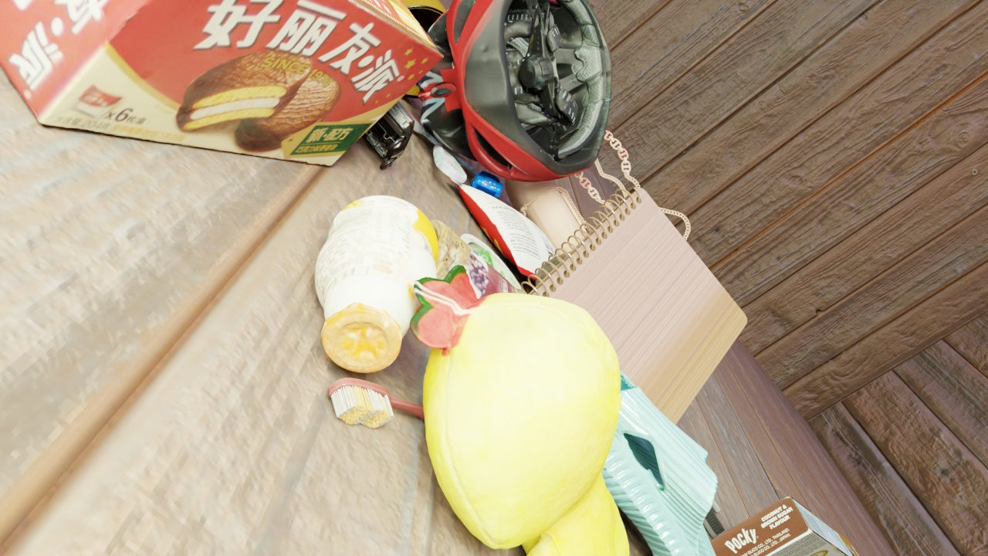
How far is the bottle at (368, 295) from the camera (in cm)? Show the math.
Edges: (408, 201), (333, 362)
Real span ≈ 9.1 cm
Span in pixels = √((408 − 333)² + (362 − 201)²) = 178 px
Focal length ≈ 710 px
Distance = focal length × real span ÷ span in pixels = 710 × 9.1 ÷ 178 = 36.3 cm
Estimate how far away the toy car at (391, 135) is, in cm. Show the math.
Edges: (374, 151), (411, 116)
Real span ≈ 4.1 cm
Span in pixels = √((411 − 374)² + (151 − 116)²) = 51 px
Distance = focal length × real span ÷ span in pixels = 710 × 4.1 ÷ 51 = 57.1 cm
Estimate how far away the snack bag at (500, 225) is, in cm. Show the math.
Edges: (460, 184), (540, 267)
Real span ≈ 11.9 cm
Span in pixels = √((540 − 460)² + (267 − 184)²) = 115 px
Distance = focal length × real span ÷ span in pixels = 710 × 11.9 ÷ 115 = 73.5 cm
